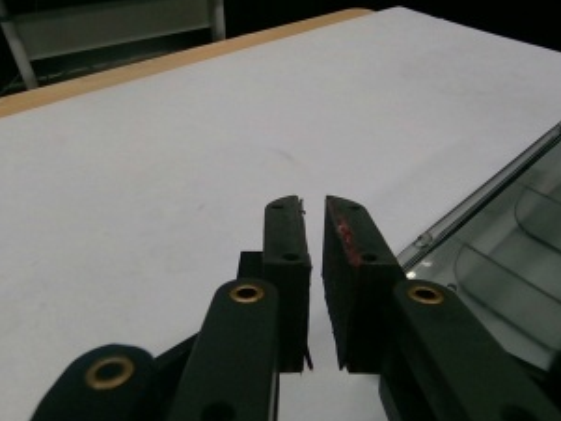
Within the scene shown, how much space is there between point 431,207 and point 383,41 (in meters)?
0.262

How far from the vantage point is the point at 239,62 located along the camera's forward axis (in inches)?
14.68

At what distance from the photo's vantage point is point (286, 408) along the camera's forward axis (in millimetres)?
147

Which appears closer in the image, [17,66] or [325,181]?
[325,181]

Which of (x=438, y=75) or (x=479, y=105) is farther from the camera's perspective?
(x=438, y=75)

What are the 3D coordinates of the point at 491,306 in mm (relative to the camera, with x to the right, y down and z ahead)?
(92, 42, 179)

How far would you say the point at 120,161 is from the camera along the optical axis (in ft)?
0.836

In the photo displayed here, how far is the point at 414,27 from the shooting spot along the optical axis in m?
0.459

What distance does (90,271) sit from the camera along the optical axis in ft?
0.622

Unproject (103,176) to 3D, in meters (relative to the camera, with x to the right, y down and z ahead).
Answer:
(-0.108, -0.021, 0.244)

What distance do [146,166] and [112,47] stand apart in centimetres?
155.9

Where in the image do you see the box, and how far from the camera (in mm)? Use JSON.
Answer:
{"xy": [548, 256], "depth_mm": 202}

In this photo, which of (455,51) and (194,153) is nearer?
(194,153)

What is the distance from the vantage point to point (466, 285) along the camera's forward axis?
186 millimetres

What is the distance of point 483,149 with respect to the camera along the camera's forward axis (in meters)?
0.273

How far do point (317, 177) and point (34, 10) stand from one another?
1524mm

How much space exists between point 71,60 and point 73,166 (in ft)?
5.106

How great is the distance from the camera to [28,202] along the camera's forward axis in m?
0.225
